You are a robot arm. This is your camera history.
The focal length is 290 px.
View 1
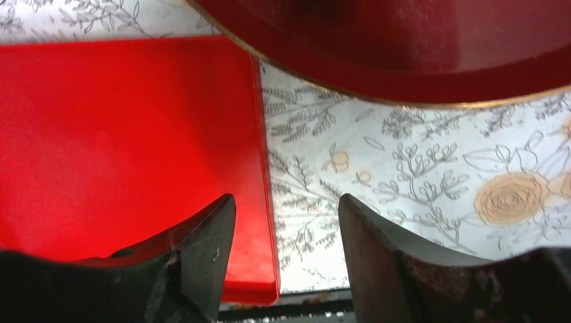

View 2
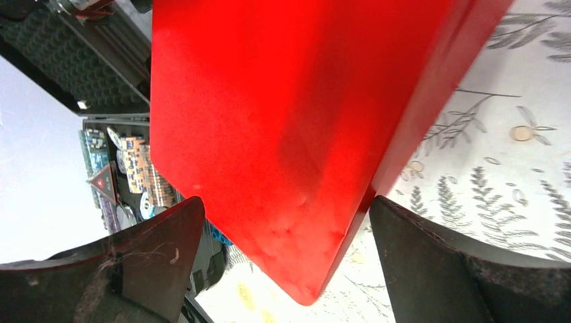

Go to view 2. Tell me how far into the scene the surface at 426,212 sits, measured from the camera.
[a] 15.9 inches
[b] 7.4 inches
[b]
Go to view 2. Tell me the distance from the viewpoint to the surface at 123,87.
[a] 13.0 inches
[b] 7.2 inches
[a]
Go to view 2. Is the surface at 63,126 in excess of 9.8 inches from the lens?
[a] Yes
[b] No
[a]
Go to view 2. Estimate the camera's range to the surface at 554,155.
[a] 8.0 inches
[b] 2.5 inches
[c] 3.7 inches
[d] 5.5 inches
[d]
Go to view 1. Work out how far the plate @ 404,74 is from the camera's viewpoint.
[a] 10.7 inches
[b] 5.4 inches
[b]
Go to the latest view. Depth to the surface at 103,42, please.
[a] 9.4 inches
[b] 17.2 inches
[a]
